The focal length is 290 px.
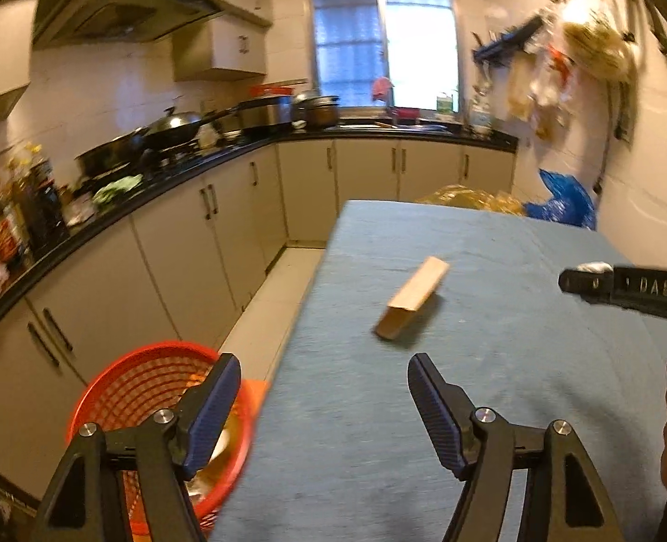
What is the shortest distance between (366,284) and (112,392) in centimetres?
33.5

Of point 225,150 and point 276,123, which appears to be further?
point 276,123

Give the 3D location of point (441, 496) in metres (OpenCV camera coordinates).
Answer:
(0.076, 0.153, 0.140)

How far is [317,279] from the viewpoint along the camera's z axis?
36.7 cm

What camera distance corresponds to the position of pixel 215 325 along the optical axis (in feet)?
3.800

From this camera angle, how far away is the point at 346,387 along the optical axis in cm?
22.9

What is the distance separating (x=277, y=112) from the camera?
59.10 inches

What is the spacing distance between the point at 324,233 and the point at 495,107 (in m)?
1.492

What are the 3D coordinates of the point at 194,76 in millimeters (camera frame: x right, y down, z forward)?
(-820, -1185, 1271)

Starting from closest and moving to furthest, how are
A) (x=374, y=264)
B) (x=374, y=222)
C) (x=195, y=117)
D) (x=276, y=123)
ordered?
(x=374, y=264) → (x=374, y=222) → (x=195, y=117) → (x=276, y=123)

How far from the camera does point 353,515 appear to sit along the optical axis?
0.135 m

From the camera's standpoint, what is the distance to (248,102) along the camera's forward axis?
1.451 meters

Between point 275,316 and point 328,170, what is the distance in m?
0.892

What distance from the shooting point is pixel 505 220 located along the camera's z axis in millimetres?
532

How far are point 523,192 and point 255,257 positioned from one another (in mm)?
1519

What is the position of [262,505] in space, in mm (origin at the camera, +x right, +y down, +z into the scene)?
(-47, 157, 139)

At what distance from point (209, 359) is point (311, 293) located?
5.68 inches

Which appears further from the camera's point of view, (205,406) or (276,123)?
(276,123)

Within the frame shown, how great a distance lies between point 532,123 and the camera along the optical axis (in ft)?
3.089

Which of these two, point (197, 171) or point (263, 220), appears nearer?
point (197, 171)

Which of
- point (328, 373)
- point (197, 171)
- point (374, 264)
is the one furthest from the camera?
point (197, 171)

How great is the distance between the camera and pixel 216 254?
1.130 m

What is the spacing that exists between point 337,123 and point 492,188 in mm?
1119
